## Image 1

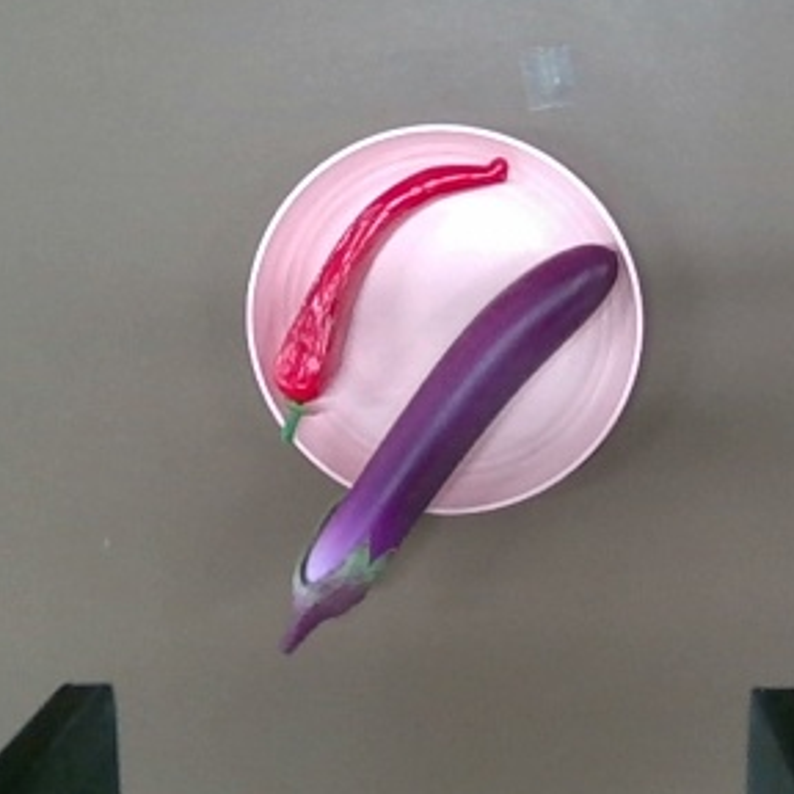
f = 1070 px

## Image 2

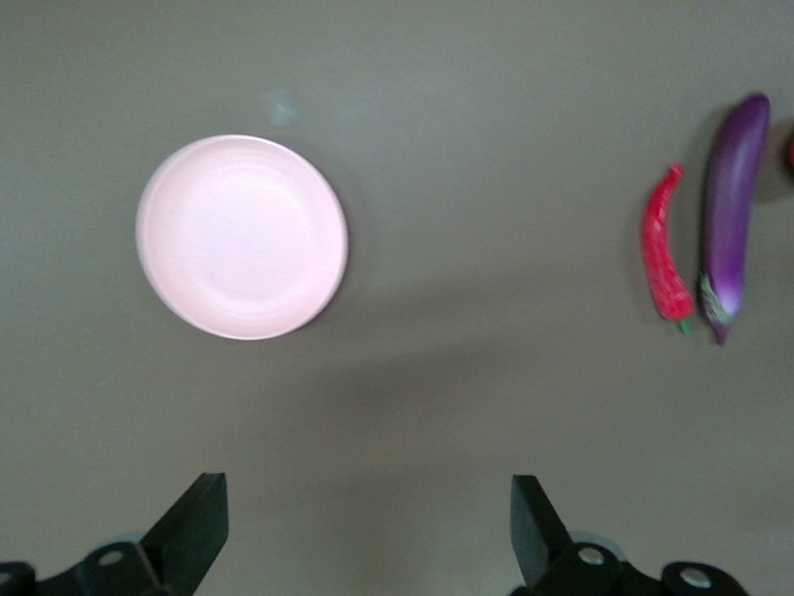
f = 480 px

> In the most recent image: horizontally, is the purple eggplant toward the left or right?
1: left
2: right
2
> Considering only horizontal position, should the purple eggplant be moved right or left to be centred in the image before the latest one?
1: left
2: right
1
